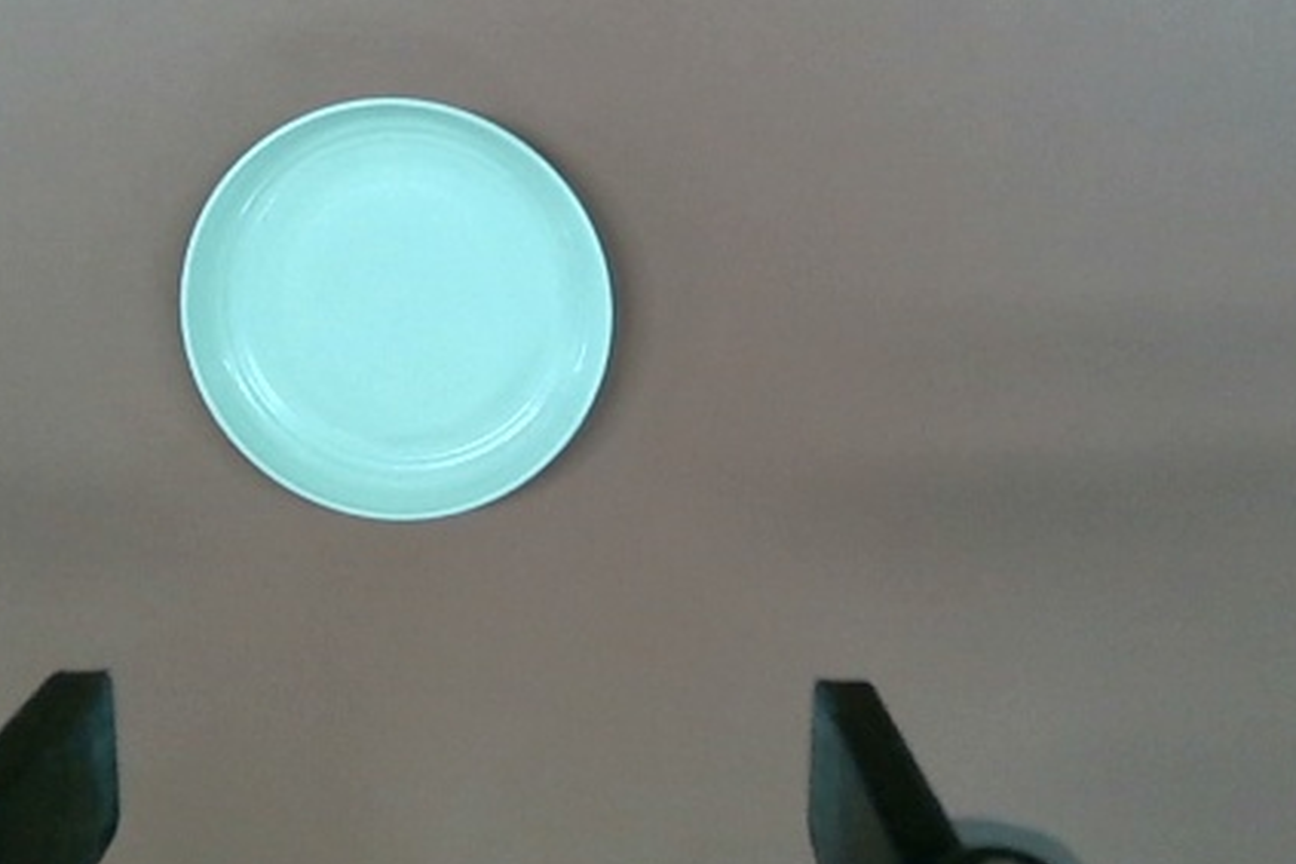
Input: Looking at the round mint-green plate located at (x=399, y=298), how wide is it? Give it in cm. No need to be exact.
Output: 20 centimetres.
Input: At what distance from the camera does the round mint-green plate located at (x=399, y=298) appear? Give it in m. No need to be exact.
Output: 0.56 metres.
